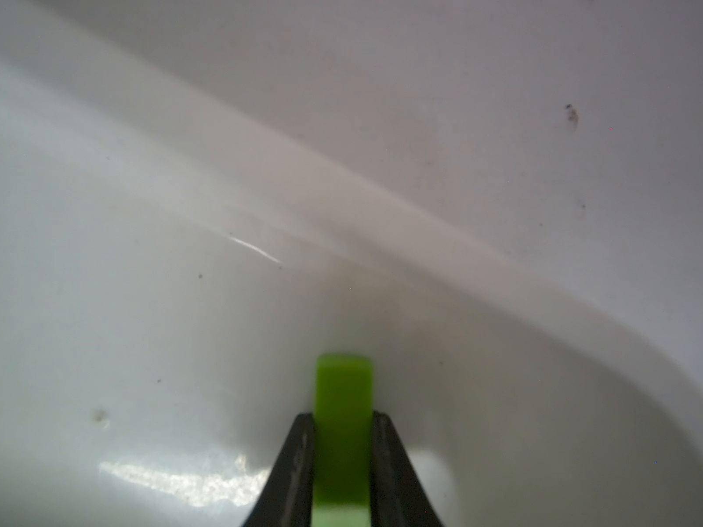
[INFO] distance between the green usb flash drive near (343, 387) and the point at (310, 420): 0.6 inches
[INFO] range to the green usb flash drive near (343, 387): 3.4 inches
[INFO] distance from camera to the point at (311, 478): 3.1 inches
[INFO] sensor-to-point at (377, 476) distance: 2.9 inches
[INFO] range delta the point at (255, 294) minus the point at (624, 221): -0.8 inches
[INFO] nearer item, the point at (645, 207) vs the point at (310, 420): the point at (310, 420)
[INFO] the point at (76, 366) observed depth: 3.2 inches
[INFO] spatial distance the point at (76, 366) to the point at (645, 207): 7.6 inches
